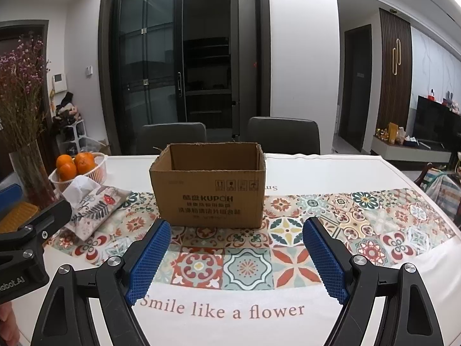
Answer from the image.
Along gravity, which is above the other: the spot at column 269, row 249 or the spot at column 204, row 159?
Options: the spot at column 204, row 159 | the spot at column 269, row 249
the spot at column 204, row 159
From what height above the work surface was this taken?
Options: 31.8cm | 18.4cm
31.8cm
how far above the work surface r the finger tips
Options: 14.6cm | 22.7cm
22.7cm
